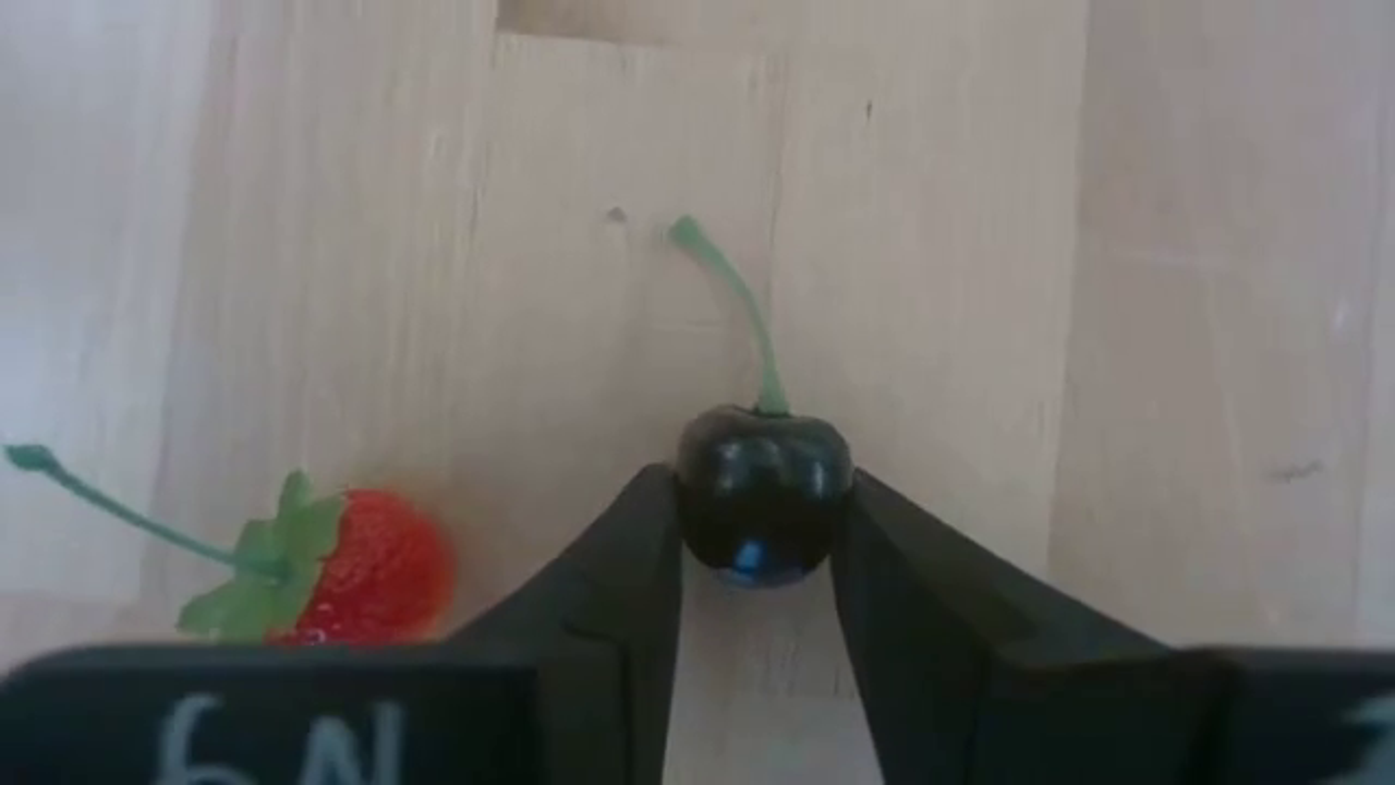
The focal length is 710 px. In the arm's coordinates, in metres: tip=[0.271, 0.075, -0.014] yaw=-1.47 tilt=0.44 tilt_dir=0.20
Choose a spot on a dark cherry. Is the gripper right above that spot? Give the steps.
Dark cherry: at (759, 491)
Going straight down, the gripper lands at: (762, 508)
Offset right in the image ≈ -0.002 m
Offset up in the image ≈ 0.003 m
Image right, in the arm's axes = (cos(yaw), sin(yaw)) = (cos(-1.47), sin(-1.47)) = (0.101, -0.995)
Image up, in the arm's axes = (-sin(yaw), cos(yaw)) = (0.995, 0.101)
Move = offset right * image right + offset up * image up = -0.002 * (0.101, -0.995) + 0.003 * (0.995, 0.101) = (0.003, 0.002) m
Goal = tip + move = (0.271, 0.075) + (0.003, 0.002) = (0.274, 0.077) m
Length of the move = sqrt(0.003^2 + 0.002^2) = 0.004 m
Lined up (within 0.02 m)? 0.004 < 0.02, so yes
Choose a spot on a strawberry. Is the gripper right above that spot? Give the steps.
Strawberry: at (356, 570)
Going straight down, the gripper lands at: (762, 508)
Offset right in the image ≈ -0.054 m
Offset up in the image ≈ -0.007 m
Image right, in the arm's axes = (cos(yaw), sin(yaw)) = (cos(-1.47), sin(-1.47)) = (0.101, -0.995)
Image up, in the arm's axes = (-sin(yaw), cos(yaw)) = (0.995, 0.101)
Move = offset right * image right + offset up * image up = -0.054 * (0.101, -0.995) + (-0.007) * (0.995, 0.101) = (-0.012, 0.053) m
Goal = tip + move = (0.271, 0.075) + (-0.012, 0.053) = (0.259, 0.128) m
Length of the move = sqrt((-0.012)^2 + 0.053^2) = 0.054 m
Lined up (within 0.02 m)? 0.054 >= 0.02, so no
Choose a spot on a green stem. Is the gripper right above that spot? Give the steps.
Green stem: at (770, 384)
Going straight down, the gripper lands at: (762, 508)
Offset right in the image ≈ 0.001 m
Offset up in the image ≈ 0.018 m
Image right, in the arm's axes = (cos(yaw), sin(yaw)) = (cos(-1.47), sin(-1.47)) = (0.101, -0.995)
Image up, in the arm's axes = (-sin(yaw), cos(yaw)) = (0.995, 0.101)
Move = offset right * image right + offset up * image up = 0.001 * (0.101, -0.995) + 0.018 * (0.995, 0.101) = (0.018, 0.001) m
Goal = tip + move = (0.271, 0.075) + (0.018, 0.001) = (0.289, 0.076) m
Length of the move = sqrt(0.018^2 + 0.001^2) = 0.018 m
Lined up (within 0.02 m)? 0.018 < 0.02, so yes
